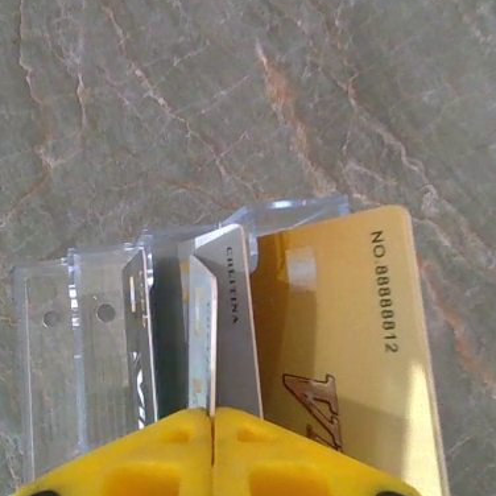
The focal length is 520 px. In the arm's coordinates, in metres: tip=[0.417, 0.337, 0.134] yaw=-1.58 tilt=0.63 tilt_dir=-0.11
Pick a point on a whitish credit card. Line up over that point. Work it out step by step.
Whitish credit card: at (203, 281)
Going straight down, the gripper lands at: (197, 379)
Error right in the image: about -0.002 m
Error up in the image: about 0.029 m
Image right, in the arm's axes = (cos(yaw), sin(yaw)) = (cos(-1.58), sin(-1.58)) = (-0.009, -1.000)
Image up, in the arm's axes = (-sin(yaw), cos(yaw)) = (1.000, -0.009)
Move = error right * image right + error up * image up = -0.002 * (-0.009, -1.000) + 0.029 * (1.000, -0.009) = (0.029, 0.002) m
New position = tip + move = (0.417, 0.337) + (0.029, 0.002) = (0.446, 0.339) m
Distance to move = sqrt(0.029^2 + 0.002^2) = 0.029 m
Already lined up (within 0.02 m)? 0.029 >= 0.02, so no
